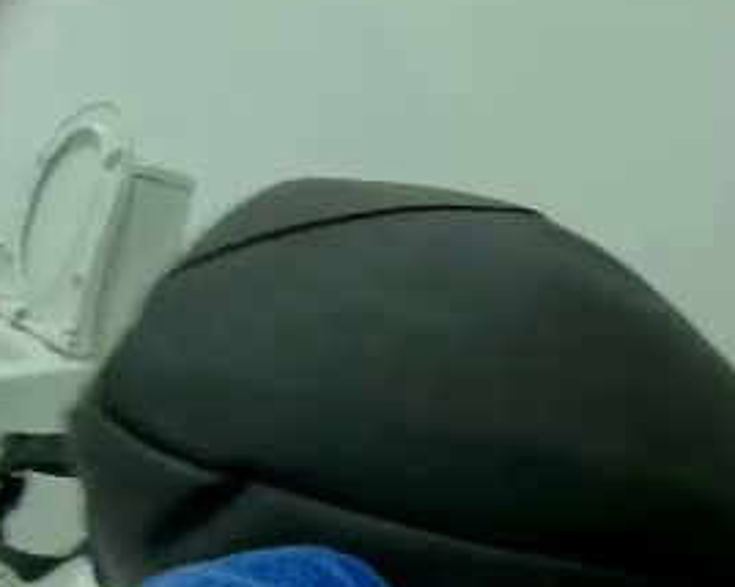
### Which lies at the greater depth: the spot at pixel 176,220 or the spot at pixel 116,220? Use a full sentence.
Of the spot at pixel 176,220 and the spot at pixel 116,220, the one with the larger depth is the spot at pixel 176,220.

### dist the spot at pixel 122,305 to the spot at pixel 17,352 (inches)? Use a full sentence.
Measured in 3D, the distance from the spot at pixel 122,305 to the spot at pixel 17,352 is 9.6 inches.

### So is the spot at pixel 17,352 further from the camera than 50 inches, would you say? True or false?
False

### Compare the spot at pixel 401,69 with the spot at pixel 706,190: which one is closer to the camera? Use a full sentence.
Of the spot at pixel 401,69 and the spot at pixel 706,190, the camera is closer to the spot at pixel 706,190.

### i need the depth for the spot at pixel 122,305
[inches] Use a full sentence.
The distance from the camera to the spot at pixel 122,305 is 24.1 inches.

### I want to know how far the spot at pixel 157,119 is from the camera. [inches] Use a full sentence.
Looking through the camera, the spot at pixel 157,119 is about 51.3 inches away.

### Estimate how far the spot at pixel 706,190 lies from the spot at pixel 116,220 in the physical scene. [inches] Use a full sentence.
The spot at pixel 116,220 and the spot at pixel 706,190 sit about 38.3 inches from each other.

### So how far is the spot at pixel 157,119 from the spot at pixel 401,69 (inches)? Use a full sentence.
The straight-line distance between the spot at pixel 157,119 and the spot at pixel 401,69 is 32.0 inches.

